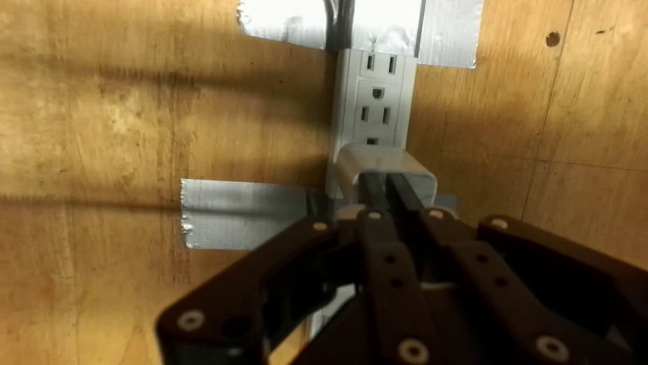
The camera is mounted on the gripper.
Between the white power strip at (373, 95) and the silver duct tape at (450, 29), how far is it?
Taking depth into account, the silver duct tape at (450, 29) and the white power strip at (373, 95) are 0.073 m apart.
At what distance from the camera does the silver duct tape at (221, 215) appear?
Seen from the camera, the silver duct tape at (221, 215) lies at a depth of 0.247 m.
